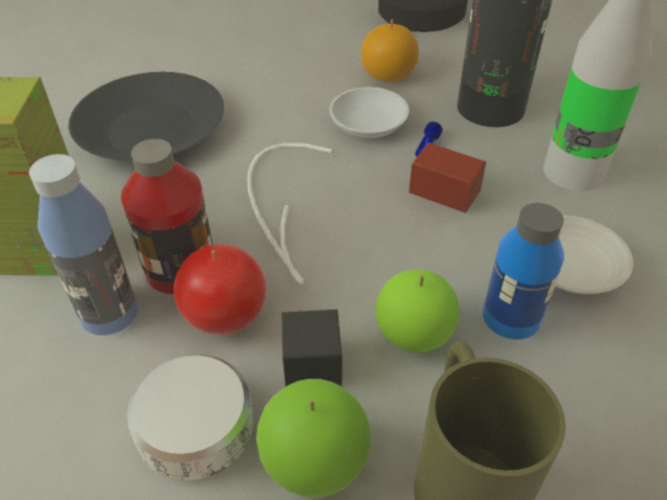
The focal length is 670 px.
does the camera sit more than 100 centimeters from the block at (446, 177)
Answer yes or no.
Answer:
No
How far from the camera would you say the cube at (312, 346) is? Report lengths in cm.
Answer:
About 48.1 centimeters
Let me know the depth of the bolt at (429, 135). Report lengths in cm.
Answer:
About 70.1 centimeters
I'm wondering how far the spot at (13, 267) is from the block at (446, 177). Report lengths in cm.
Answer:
About 39.8 centimeters
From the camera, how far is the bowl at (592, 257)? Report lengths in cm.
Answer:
About 59.4 centimeters
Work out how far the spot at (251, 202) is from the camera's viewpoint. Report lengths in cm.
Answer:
About 64.7 centimeters
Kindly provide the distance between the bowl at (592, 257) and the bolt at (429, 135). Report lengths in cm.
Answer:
About 20.9 centimeters
